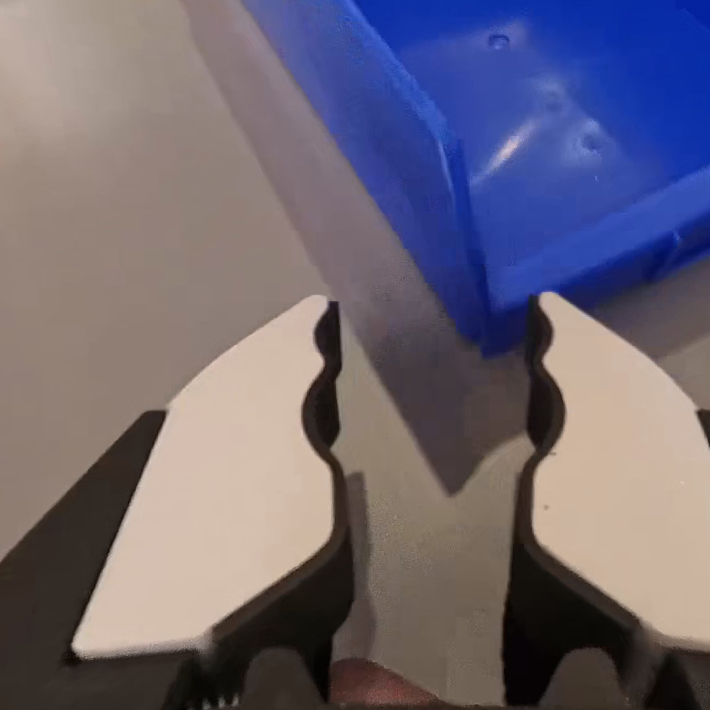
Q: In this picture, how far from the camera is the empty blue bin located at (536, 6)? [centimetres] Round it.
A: Its depth is about 28 centimetres.
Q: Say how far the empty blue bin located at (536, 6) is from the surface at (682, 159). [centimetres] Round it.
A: Looks like 11 centimetres.
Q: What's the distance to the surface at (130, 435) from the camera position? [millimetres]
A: Roughly 93 millimetres from the viewpoint.
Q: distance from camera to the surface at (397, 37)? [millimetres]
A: 278 millimetres.
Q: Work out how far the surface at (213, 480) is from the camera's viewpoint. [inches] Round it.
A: The camera is 3 inches from the surface at (213, 480).
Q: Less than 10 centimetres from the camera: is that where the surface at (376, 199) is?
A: no
